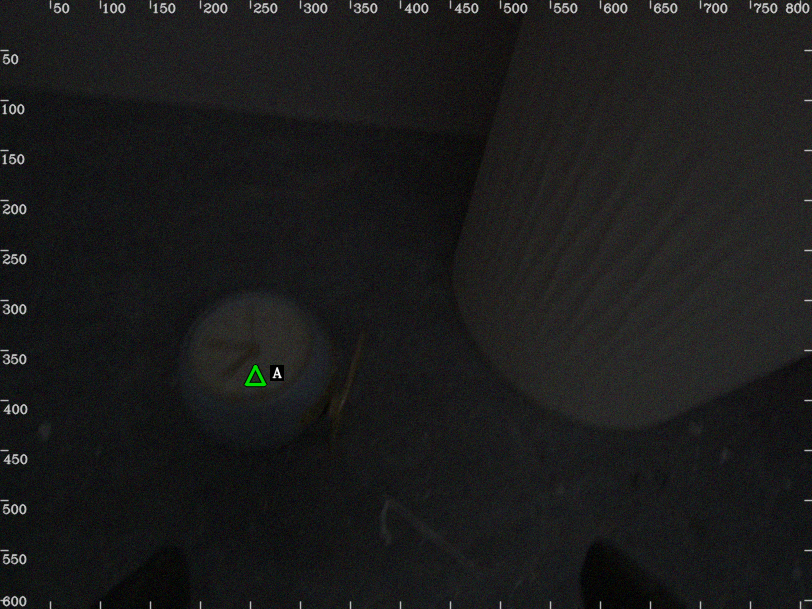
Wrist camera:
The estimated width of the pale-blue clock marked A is 3.3 inches.
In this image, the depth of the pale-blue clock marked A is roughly 8.8 inches.
